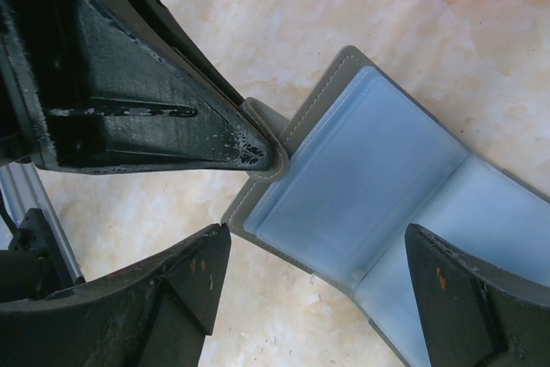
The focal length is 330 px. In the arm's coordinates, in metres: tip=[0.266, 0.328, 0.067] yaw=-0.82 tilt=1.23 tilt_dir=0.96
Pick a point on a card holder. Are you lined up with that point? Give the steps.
Card holder: at (383, 173)
Spot straight below the gripper: (326, 234)
Offset right in the picture ≈ 0.030 m
Offset up in the picture ≈ 0.026 m
Picture right, in the arm's axes = (cos(yaw), sin(yaw)) = (cos(-0.82), sin(-0.82)) = (0.682, -0.731)
Picture up, in the arm's axes = (-sin(yaw), cos(yaw)) = (0.731, 0.682)
Move = offset right × picture right + offset up × picture up = 0.030 × (0.682, -0.731) + 0.026 × (0.731, 0.682) = (0.039, -0.004) m
Target = tip + move = (0.266, 0.328) + (0.039, -0.004) = (0.305, 0.324) m
Distance to move = √(0.039² + (-0.004)²) = 0.039 m
Lined up (within 0.02 m)? 0.039 ≥ 0.02, so no
